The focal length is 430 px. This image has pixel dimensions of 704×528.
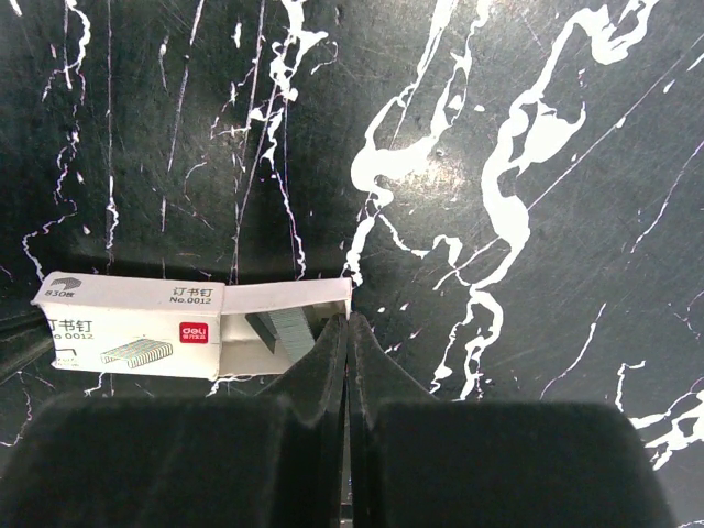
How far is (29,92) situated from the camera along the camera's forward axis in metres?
0.110

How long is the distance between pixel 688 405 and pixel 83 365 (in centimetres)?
25.7

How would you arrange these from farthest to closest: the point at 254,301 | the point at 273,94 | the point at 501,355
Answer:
the point at 501,355
the point at 254,301
the point at 273,94

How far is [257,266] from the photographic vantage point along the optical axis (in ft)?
0.471

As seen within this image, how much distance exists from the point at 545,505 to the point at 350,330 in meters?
0.099

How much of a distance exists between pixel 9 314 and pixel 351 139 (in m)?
0.130

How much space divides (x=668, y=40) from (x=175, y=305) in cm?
15.8

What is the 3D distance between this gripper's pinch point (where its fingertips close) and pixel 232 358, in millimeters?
42

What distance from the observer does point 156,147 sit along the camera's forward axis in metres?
0.120

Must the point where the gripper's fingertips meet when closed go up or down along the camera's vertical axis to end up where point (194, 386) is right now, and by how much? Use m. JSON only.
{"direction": "down", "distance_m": 0.027}

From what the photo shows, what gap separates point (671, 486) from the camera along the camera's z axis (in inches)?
9.57

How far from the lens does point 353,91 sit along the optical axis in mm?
117

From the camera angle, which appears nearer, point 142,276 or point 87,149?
point 87,149

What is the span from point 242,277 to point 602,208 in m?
0.122

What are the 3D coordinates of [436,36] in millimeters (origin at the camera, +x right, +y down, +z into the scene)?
(22, -60, 111)

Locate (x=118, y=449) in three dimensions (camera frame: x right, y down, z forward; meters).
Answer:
(-0.017, 0.013, 0.031)

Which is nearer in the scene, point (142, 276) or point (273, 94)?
point (273, 94)

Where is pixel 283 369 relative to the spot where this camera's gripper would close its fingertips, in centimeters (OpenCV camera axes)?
(-2.3, 1.5, 0.2)

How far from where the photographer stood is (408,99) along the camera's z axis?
0.119m

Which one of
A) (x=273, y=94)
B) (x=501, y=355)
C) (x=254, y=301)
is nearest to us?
(x=273, y=94)

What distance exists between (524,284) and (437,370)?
0.163 ft

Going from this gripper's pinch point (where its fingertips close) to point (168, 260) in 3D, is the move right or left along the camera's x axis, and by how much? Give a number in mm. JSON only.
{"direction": "left", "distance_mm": 58}

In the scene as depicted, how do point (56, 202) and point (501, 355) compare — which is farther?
point (501, 355)

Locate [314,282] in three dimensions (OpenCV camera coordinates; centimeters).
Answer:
(-1.3, 0.4, 14.1)

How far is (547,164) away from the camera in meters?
0.132

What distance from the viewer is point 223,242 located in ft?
0.452

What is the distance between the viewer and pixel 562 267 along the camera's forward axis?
154 mm
